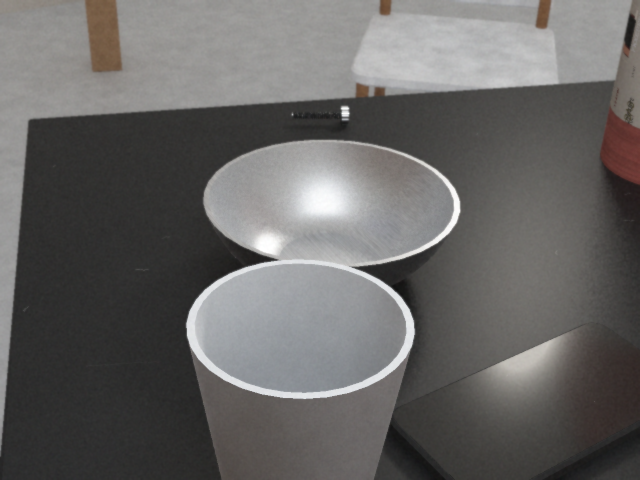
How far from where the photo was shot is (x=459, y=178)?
0.650 metres

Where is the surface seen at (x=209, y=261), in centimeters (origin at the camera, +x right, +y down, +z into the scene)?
(-6.6, 1.3, 55.2)

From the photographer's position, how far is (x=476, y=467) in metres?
0.406

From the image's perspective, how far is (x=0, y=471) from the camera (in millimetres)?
408

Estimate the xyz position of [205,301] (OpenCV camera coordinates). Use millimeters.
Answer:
(-45, 24, 362)

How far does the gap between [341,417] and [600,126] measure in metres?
0.481

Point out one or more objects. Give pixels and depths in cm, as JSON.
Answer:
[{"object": "bowl", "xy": [332, 207], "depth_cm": 58.6}]

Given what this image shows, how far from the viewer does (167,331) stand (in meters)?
0.494

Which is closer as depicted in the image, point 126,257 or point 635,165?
point 126,257

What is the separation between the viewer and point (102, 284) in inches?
20.82

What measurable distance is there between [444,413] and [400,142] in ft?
0.995

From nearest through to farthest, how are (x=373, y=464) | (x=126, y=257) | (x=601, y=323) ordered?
1. (x=373, y=464)
2. (x=601, y=323)
3. (x=126, y=257)

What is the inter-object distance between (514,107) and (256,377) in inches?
17.13

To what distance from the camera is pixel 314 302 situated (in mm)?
392

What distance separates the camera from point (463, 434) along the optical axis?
42.3cm

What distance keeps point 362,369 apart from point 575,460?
0.352 feet

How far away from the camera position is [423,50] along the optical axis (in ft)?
6.833
